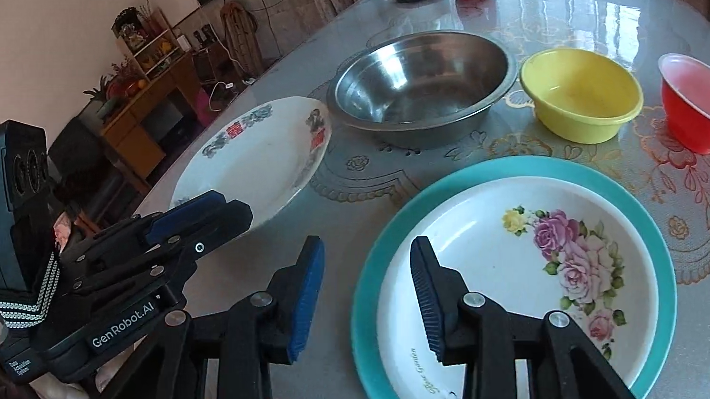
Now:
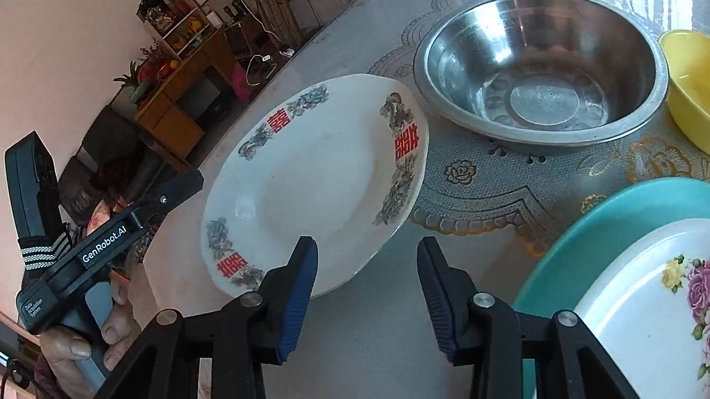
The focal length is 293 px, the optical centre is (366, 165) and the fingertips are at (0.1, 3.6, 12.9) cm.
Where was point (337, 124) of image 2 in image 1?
[276, 132]
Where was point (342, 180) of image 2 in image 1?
[275, 171]
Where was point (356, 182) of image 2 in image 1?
[285, 172]
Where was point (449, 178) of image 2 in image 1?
[349, 167]
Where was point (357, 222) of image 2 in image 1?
[281, 196]
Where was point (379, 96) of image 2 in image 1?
[306, 112]
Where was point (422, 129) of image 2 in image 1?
[327, 130]
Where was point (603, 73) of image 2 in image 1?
[478, 88]
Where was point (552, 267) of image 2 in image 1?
[406, 215]
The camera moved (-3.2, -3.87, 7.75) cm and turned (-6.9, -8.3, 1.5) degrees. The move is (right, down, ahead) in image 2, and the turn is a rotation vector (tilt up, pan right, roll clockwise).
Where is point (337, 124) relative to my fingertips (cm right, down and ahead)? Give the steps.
In image 1: (276, 132)
Lens distortion: small
Corrected for the turn = (276, 132) rotated by (6.9, 8.3, -1.5) degrees = (318, 99)
Shift in y = 99 - 124 = -25 px
Pixels from centre = 99 - 165 = -66 px
Depth = (focal length * move down - pixels from centre * move ahead) / shift = (293 * (-3.87) - (-66) * 7.75) / (-25) = (-1133.91 - (-511.5)) / (-25) = -622.41 / (-25) = 24.9 cm
Right of the camera = (x - centre x) * depth / focal length = (337 - 366) * 24.9 / 293 = -2.5 cm
Down from the camera = (y - centre y) * depth / focal length = (124 - 165) * 24.9 / 293 = -3.5 cm
Offset = (right, down, depth) - fingertips = (-2.5, -3.5, 24.9) - (0.1, 3.6, 12.9) = (-2.6, -7.1, 12.0) cm
Would the fingertips close on that exact spot? no
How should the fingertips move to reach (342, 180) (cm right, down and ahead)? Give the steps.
In image 1: (275, 171)
Lens distortion: small
Corrected for the turn = (275, 171) rotated by (6.9, 8.3, -1.5) degrees = (319, 138)
Shift in y = 138 - 180 = -42 px
Pixels from centre = 138 - 165 = -27 px
Depth = (focal length * move down - pixels from centre * move ahead) / shift = (293 * (-3.87) - (-27) * 7.75) / (-42) = (-1133.91 - (-209.25)) / (-42) = -924.66 / (-42) = 22.0 cm
Right of the camera = (x - centre x) * depth / focal length = (342 - 366) * 22.0 / 293 = -1.8 cm
Down from the camera = (y - centre y) * depth / focal length = (180 - 165) * 22.0 / 293 = 1.1 cm
Offset = (right, down, depth) - fingertips = (-1.8, 1.1, 22.0) - (0.1, 3.6, 12.9) = (-1.9, -2.5, 9.1) cm
Would the fingertips close on that exact spot? no
